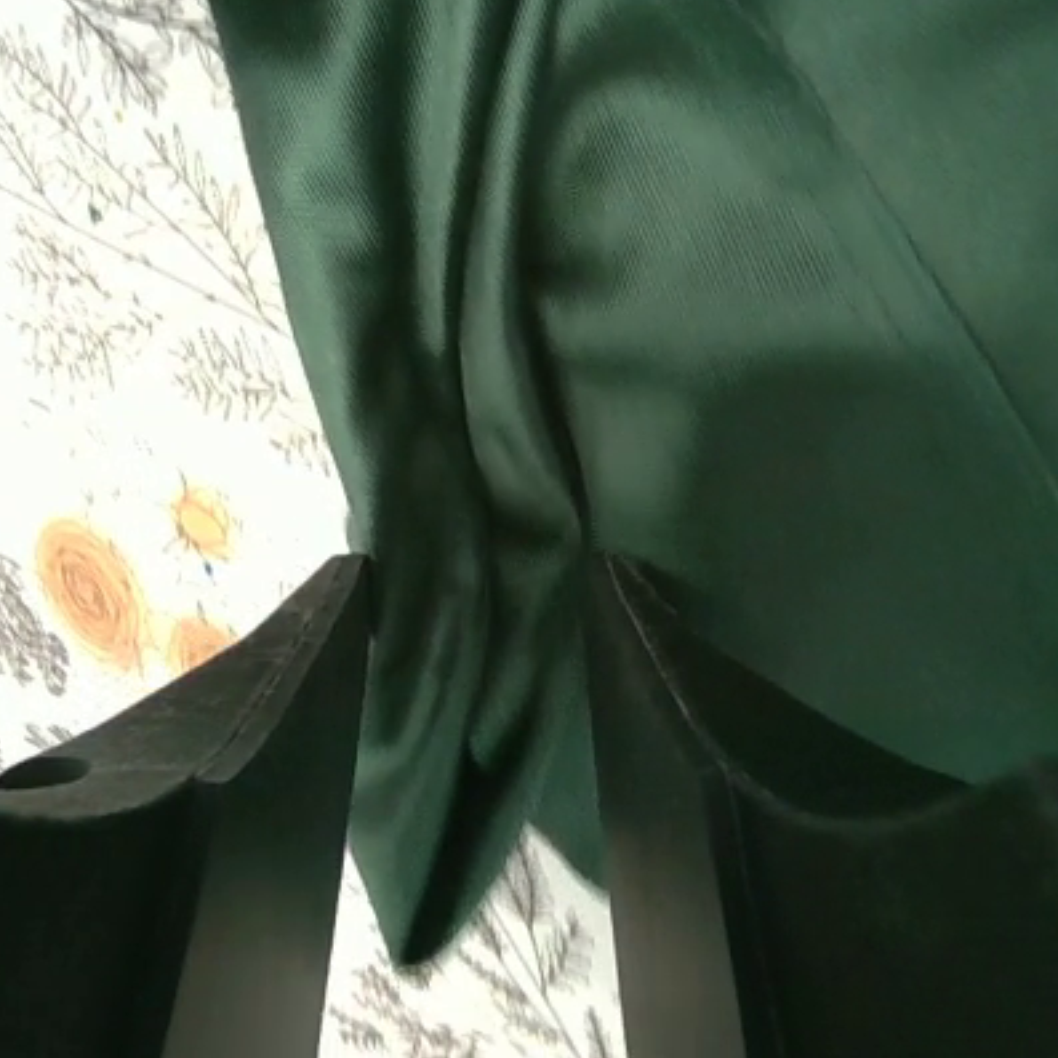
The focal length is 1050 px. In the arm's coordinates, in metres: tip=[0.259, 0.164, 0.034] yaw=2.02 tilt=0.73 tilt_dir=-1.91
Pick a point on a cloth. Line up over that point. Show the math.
Cloth: pixel (795, 198)
Where the gripper would land: (537, 532)
Error right in the image ≈ 0.035 m
Error up in the image ≈ 0.054 m
Image right, in the arm's axes = (cos(yaw), sin(yaw)) = (cos(2.02), sin(2.02)) = (-0.434, 0.901)
Image up, in the arm's axes = (-sin(yaw), cos(yaw)) = (-0.901, -0.434)
Move = error right × image right + error up × image up = 0.035 × (-0.434, 0.901) + 0.054 × (-0.901, -0.434) = (-0.064, 0.008) m
Goal = tip + move = (0.259, 0.164) + (-0.064, 0.008) = (0.195, 0.172) m
Distance to move = √((-0.064)² + 0.008²) = 0.064 m
Lined up before moving (within 0.02 m)? 0.064 ≥ 0.02, so no
